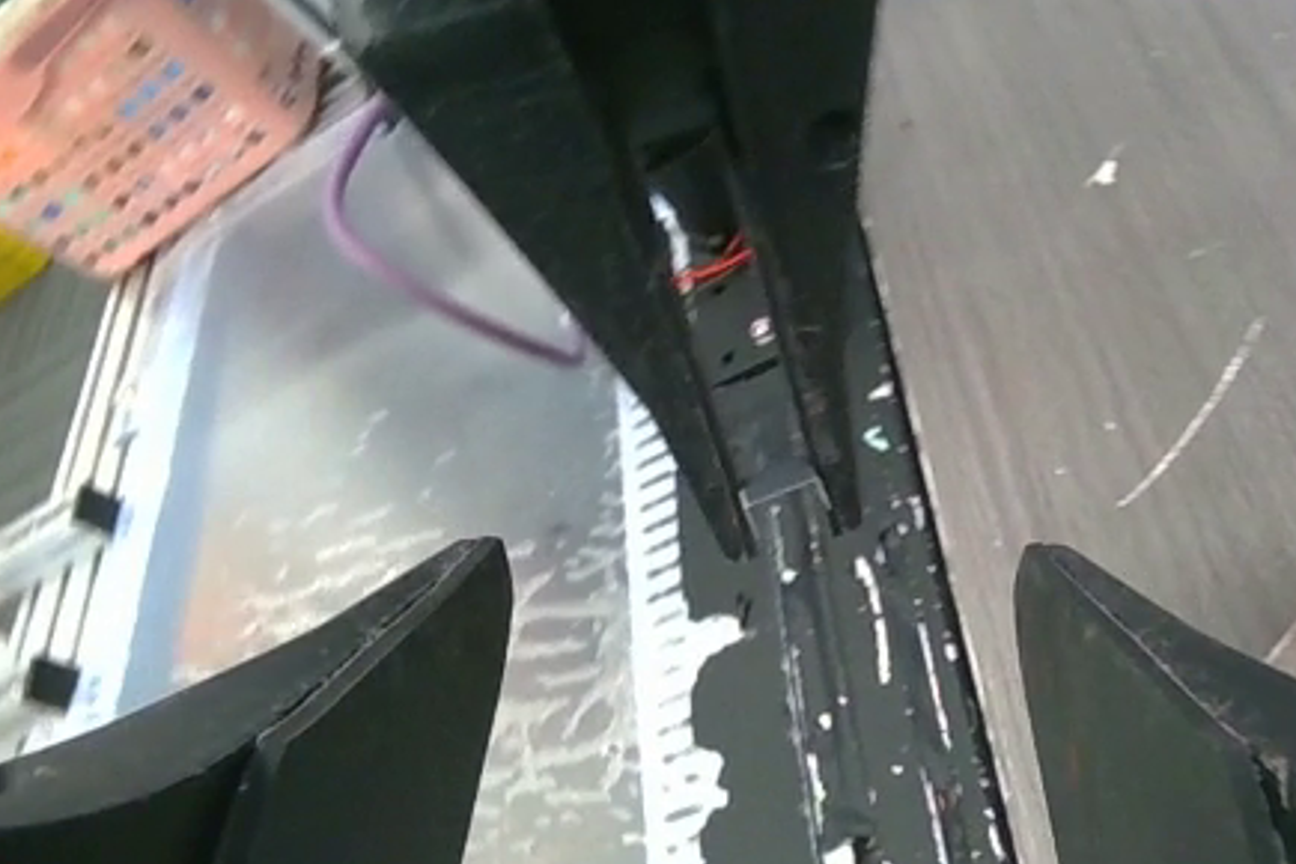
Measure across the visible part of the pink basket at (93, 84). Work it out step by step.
True size ≈ 17.1 cm
Edge pixels: (20, 30), (193, 224)
Size in pixels = √((193 - 20)² + (224 - 30)²) = 260 px
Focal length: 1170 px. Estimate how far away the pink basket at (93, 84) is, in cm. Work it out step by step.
Distance from the camera = focal length × true size / size in pixels = 1170 × 17.1 / 260 = 77.0 cm
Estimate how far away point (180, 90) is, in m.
0.778
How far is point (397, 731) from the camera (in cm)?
10.6
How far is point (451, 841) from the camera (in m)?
0.125
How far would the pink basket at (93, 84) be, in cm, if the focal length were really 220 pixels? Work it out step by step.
Distance from the camera = focal length × true size / size in pixels = 220 × 17.1 / 260 = 14.5 cm
